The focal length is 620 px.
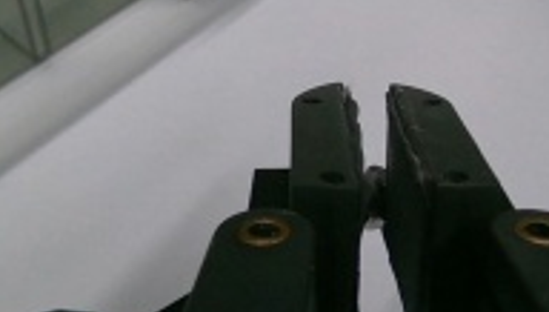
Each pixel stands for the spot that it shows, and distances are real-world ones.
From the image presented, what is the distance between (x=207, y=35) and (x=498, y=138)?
0.092 metres

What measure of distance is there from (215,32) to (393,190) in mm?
106

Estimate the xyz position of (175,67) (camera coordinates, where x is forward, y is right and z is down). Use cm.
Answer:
(17.7, -2.7, -2.5)

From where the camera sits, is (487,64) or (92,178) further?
(487,64)

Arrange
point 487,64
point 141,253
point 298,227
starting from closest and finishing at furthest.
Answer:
point 298,227 < point 141,253 < point 487,64

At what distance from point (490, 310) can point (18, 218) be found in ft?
0.364

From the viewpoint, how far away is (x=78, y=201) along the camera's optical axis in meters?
0.151

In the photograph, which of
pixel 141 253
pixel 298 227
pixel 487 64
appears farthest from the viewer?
pixel 487 64

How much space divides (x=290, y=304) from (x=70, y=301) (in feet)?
0.294

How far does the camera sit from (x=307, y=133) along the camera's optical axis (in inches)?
3.64

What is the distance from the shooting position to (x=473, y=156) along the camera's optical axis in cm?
8.4

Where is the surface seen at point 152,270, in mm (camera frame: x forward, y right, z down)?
(144, -27, 26)

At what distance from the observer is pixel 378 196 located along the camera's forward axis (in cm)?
10.2

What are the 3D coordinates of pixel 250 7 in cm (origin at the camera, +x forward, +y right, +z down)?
(19.4, -0.7, -4.7)

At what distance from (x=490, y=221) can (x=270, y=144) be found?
0.308 feet

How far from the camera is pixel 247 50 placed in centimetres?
18.4

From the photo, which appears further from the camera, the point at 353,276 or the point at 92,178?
the point at 92,178

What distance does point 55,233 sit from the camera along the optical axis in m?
0.146

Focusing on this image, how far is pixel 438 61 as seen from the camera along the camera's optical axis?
19.2 cm

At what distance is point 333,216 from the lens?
0.081 meters

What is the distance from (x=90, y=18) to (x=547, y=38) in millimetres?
148

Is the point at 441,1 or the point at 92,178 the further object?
the point at 441,1

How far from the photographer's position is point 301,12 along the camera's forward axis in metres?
0.196
